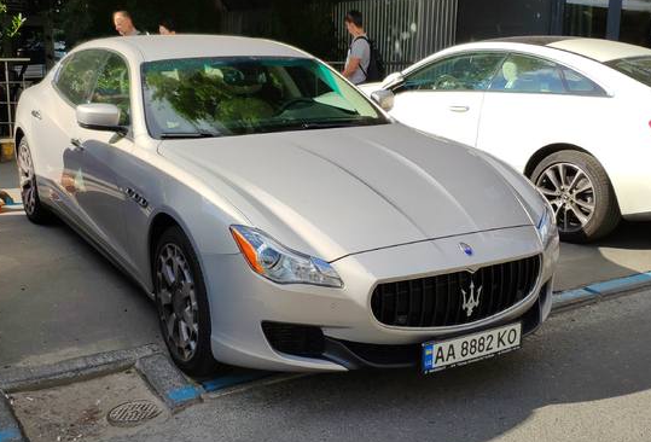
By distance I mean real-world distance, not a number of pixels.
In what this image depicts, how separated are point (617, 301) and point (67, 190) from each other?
376 cm

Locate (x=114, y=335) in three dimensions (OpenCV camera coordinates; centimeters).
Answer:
(-119, 64, 437)

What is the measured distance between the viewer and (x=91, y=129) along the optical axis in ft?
15.2

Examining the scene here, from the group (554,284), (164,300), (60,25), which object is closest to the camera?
(164,300)

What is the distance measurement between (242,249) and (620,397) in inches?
75.9

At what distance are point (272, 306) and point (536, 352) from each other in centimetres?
168

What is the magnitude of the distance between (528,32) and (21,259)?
8.85m

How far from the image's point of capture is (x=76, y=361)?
3.96 metres

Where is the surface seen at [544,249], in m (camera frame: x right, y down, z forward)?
(1.04, 0.13, 3.74)

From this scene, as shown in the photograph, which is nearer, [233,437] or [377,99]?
[233,437]

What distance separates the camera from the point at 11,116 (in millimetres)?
12130

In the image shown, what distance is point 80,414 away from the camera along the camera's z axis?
353 centimetres

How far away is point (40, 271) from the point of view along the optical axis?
5.43m

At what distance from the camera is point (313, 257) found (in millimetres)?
3269

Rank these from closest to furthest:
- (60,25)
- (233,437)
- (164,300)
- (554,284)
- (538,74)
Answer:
(233,437), (164,300), (554,284), (538,74), (60,25)

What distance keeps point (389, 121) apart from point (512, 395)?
6.64ft

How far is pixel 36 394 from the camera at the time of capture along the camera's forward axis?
3.72m

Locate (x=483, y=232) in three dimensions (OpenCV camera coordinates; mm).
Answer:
(724, 52, 3594)

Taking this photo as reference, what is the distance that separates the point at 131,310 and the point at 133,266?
1.52 feet

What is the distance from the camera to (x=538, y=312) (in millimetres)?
3827

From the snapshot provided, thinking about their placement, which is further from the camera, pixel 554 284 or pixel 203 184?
pixel 554 284

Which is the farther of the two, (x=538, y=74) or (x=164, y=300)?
(x=538, y=74)

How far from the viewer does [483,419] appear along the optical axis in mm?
3490
